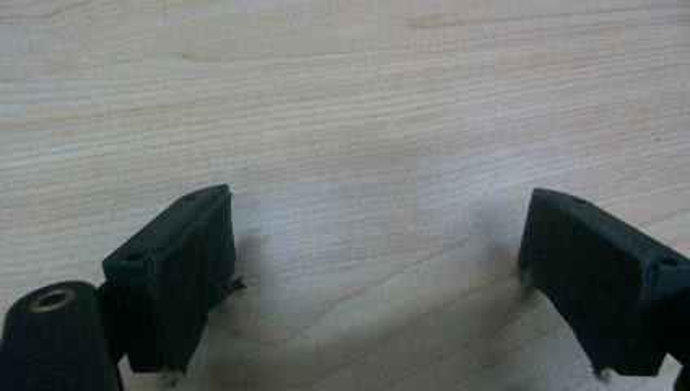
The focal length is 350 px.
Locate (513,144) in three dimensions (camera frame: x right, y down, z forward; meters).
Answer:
(0.058, -0.018, 0.121)

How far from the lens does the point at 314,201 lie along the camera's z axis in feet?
0.365

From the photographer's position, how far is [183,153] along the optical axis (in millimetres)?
119

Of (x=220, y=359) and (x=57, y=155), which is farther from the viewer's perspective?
(x=57, y=155)

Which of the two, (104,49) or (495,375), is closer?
(495,375)

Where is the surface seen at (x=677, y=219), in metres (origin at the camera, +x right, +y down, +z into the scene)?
(0.103, 0.007, 0.109)

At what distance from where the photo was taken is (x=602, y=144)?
0.396ft

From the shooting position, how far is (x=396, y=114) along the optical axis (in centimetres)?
12.6

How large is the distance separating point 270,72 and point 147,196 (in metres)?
0.063

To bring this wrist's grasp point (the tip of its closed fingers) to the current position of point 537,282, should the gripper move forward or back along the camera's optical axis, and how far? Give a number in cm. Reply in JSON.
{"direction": "back", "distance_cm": 2.4}

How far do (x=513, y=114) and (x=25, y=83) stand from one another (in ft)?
0.594

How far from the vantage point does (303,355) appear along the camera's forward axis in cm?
9.2

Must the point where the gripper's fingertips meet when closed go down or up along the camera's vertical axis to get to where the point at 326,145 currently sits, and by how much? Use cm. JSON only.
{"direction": "up", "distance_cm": 2.4}

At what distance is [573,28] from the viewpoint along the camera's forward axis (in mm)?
146

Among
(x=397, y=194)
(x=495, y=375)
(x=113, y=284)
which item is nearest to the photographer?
(x=113, y=284)

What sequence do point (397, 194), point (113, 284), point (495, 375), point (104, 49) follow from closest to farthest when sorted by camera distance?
point (113, 284), point (495, 375), point (397, 194), point (104, 49)

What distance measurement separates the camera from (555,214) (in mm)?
78

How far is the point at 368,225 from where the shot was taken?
10.8cm

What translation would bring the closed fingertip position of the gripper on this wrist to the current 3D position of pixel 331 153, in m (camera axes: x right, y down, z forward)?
(-0.014, -0.021, 0.005)

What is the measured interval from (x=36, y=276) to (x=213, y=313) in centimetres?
5.4

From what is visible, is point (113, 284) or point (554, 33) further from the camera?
point (554, 33)

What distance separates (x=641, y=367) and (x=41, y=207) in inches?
6.25

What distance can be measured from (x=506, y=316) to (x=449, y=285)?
0.017 meters

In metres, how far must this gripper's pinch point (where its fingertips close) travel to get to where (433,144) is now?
0.033

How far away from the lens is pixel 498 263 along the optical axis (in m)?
0.103

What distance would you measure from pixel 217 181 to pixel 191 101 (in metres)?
0.036

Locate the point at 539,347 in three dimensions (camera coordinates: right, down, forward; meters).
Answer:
(0.052, 0.040, 0.093)
